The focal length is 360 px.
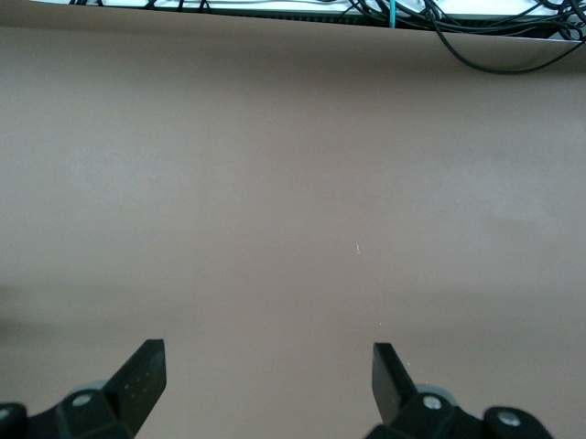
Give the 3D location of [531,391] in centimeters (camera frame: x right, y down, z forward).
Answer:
(38.2, 27.7, 56.8)

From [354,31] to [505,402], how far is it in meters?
0.648

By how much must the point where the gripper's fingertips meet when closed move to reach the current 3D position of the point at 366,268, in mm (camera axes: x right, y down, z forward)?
(124, 16, 401)

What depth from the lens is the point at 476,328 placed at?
1.861 ft

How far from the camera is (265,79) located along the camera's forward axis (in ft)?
1.852

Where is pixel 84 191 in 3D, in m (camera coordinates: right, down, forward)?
(-0.336, -0.047, 0.561)

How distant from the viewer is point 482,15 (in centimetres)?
58.0

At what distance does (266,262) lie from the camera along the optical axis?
564 millimetres

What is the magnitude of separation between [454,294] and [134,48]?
2.123 feet

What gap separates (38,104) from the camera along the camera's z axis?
560mm

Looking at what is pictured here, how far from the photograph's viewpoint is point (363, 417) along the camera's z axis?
1.852 feet

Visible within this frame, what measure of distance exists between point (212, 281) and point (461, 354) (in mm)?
417

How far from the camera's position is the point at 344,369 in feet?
1.851

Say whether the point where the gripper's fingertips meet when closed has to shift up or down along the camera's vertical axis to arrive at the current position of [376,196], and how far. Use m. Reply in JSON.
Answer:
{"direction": "up", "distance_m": 0.099}

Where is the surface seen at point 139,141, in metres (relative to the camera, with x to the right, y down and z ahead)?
(-0.248, -0.127, 0.562)

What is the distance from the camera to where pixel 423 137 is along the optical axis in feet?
1.861

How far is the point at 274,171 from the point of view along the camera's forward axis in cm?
56.4

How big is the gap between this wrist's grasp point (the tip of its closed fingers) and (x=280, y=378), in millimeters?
443

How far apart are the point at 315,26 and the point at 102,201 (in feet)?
1.452

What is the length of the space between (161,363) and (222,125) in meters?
0.471

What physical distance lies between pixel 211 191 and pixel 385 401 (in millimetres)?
481

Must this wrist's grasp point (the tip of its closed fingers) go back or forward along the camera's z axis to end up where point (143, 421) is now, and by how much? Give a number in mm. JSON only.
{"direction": "back", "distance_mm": 34}
